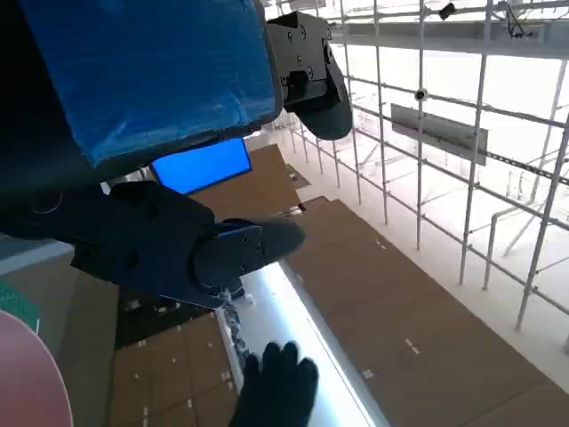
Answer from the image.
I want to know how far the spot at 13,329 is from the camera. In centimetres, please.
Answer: 31.9 centimeters
